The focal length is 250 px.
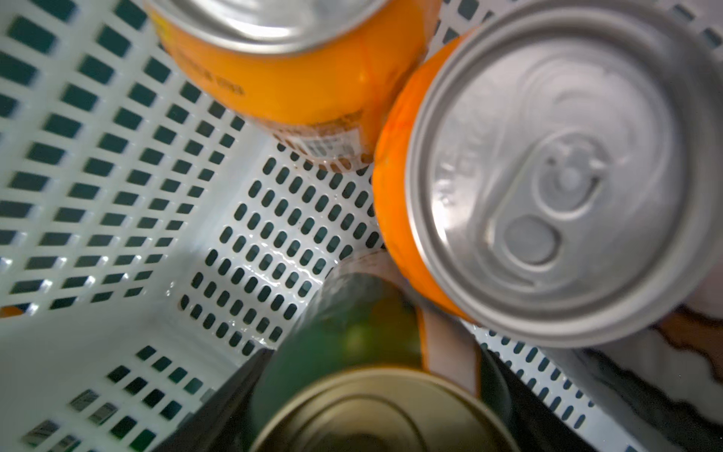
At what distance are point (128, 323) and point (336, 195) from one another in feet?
0.440

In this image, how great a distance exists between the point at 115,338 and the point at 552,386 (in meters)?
0.258

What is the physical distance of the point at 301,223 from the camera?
6.30 inches

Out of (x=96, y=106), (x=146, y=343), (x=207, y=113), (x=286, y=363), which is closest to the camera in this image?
(x=286, y=363)

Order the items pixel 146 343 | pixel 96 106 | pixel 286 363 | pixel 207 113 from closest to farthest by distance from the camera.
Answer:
pixel 286 363
pixel 96 106
pixel 207 113
pixel 146 343

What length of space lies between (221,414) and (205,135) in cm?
11.2

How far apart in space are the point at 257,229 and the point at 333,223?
0.158 feet

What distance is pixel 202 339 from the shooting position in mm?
160

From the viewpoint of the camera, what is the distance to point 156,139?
4.23 inches

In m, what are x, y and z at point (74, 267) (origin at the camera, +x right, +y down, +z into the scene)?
(-0.126, 0.019, 0.109)

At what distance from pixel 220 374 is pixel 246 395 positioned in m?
0.109

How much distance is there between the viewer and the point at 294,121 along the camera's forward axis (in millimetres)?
64

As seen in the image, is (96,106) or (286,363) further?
(96,106)

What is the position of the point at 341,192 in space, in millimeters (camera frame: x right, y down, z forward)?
(-17, -17, 158)

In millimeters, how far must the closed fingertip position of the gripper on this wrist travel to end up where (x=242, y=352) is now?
108

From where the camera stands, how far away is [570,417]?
6.51 inches

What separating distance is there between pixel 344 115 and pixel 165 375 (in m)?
0.161

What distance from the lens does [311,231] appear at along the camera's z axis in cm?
16.0

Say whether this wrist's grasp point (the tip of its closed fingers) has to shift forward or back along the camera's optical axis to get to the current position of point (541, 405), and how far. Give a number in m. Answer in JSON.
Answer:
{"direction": "back", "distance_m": 0.027}

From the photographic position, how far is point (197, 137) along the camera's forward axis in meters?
0.121

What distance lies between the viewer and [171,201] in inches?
5.06

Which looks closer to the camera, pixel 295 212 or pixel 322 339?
pixel 322 339

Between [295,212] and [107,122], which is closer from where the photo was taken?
[107,122]

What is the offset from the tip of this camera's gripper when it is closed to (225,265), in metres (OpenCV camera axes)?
(-0.091, -0.024, 0.065)

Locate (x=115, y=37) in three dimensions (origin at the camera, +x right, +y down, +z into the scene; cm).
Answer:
(-8.2, -5.5, 8.1)

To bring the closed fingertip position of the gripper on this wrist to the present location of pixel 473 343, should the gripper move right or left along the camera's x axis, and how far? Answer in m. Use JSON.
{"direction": "right", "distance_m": 0.030}

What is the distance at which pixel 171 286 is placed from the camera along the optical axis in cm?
15.5
